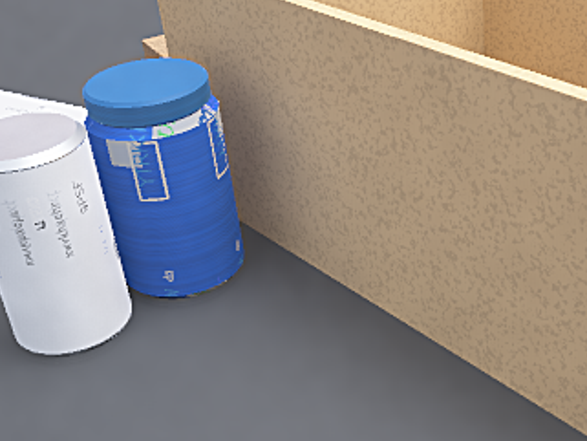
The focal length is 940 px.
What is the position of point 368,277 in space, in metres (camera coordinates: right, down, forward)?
(0.044, 0.033, 0.543)

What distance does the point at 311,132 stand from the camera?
21.00 inches

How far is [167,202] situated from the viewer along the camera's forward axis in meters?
0.54

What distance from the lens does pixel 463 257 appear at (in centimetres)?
46.1

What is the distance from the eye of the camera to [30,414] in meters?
0.50

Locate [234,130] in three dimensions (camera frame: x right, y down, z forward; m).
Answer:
(-0.036, -0.057, 0.608)

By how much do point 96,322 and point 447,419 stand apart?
20.4cm

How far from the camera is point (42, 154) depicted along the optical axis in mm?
486

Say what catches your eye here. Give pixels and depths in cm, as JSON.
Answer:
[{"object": "jar", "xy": [165, 176], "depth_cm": 53.2}, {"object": "can", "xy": [46, 231], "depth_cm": 50.0}]

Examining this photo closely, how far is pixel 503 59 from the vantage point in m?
0.80

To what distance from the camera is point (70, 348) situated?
53.5 centimetres

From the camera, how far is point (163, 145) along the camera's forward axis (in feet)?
1.72
